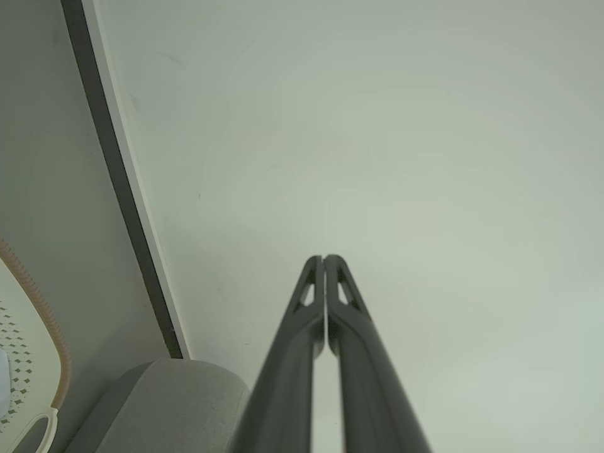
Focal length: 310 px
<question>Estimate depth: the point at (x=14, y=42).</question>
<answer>The camera is 48.1 cm from the point at (x=14, y=42).</answer>
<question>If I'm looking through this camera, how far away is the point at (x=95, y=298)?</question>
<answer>66.2 cm or so.</answer>
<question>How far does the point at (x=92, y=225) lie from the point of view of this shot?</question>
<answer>65.3 cm.</answer>
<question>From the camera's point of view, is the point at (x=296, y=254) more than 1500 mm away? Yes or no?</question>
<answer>no</answer>
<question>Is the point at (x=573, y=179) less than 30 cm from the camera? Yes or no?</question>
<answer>no</answer>
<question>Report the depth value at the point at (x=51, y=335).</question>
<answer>That's 39.9 cm.</answer>
